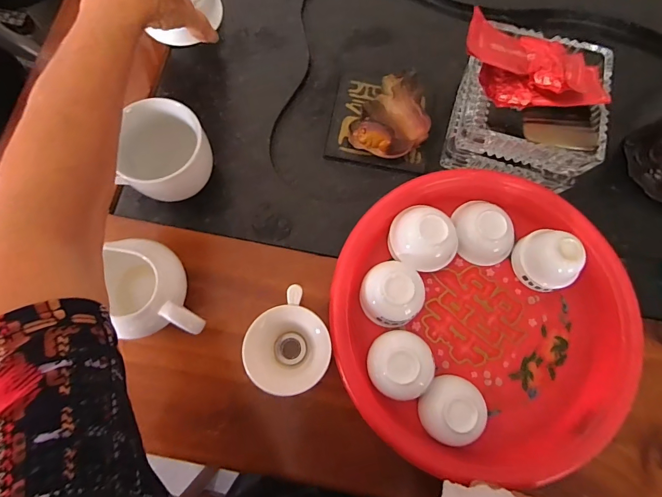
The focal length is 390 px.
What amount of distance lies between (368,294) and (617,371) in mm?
216

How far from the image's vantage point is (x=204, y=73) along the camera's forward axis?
411 millimetres

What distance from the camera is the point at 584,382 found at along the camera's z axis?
1.096ft

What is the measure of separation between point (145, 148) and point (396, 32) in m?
0.297

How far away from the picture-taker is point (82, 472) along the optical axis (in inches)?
6.30

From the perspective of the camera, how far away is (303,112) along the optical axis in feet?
1.333

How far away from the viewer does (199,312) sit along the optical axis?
13.47 inches

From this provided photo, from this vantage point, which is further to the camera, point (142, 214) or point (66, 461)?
point (142, 214)

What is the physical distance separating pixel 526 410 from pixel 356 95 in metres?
0.335

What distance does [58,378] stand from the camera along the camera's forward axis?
17.5 cm

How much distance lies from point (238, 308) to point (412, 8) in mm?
380

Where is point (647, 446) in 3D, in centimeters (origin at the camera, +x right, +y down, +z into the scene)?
(27.0, 16.9, 33.3)

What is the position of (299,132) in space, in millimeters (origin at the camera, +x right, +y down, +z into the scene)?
(-33, -118, 399)

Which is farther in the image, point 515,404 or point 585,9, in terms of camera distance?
point 585,9

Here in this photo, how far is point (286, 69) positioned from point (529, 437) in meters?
0.415

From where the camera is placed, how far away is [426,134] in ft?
1.254

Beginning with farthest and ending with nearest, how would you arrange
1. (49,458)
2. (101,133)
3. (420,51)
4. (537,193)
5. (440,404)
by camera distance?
(420,51) → (537,193) → (440,404) → (101,133) → (49,458)

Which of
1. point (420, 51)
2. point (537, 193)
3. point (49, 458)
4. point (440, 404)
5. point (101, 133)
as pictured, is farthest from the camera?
point (420, 51)

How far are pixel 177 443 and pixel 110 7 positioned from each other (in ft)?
1.072

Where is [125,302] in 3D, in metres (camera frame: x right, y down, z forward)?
(-0.179, 0.047, 0.339)

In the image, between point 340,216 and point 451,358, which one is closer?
point 451,358

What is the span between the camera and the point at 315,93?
16.23 inches

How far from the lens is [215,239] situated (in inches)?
14.21
